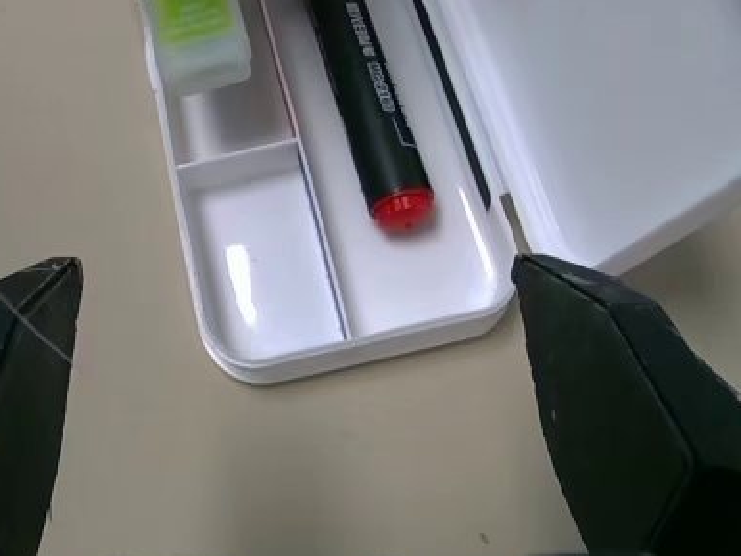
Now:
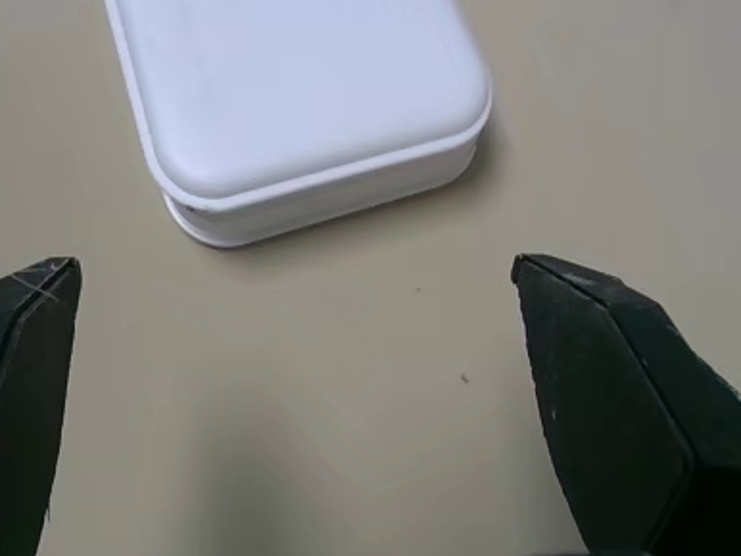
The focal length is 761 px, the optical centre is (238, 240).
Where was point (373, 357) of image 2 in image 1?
[391, 515]
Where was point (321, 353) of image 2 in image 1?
[340, 506]
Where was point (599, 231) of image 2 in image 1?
hidden
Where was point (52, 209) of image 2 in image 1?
[90, 336]
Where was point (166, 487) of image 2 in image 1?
out of view
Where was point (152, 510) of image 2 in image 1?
out of view
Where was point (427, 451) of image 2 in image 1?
out of view
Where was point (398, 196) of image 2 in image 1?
[426, 349]
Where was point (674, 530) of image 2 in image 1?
on the gripper
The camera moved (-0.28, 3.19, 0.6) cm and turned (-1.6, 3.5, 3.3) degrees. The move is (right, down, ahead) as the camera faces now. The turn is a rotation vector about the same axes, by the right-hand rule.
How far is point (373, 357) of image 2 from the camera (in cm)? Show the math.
Match in image 1: (391, 515)
Lens distortion: small
Corrected for the turn = (391, 515) rotated by (1.6, -3.5, -3.3) degrees = (357, 481)
Disparity in y = 481 - 357 = 124 px
Pixels from centre = 481 - 240 = 241 px
Depth = (focal length * move down - pixels from centre * move ahead) / disparity = (761 * 3.19 - 241 * 0.6) / 124 = (2427.59 - 144.6) / 124 = 2282.99 / 124 = 18.4 cm
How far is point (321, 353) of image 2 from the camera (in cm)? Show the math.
Match in image 1: (340, 506)
Lens distortion: small
Corrected for the turn = (340, 506) rotated by (1.6, -3.5, -3.3) degrees = (307, 476)
Disparity in y = 476 - 353 = 123 px
Pixels from centre = 476 - 240 = 236 px
Depth = (focal length * move down - pixels from centre * move ahead) / disparity = (761 * 3.19 - 236 * 0.6) / 123 = (2427.59 - 141.6) / 123 = 2285.99 / 123 = 18.6 cm
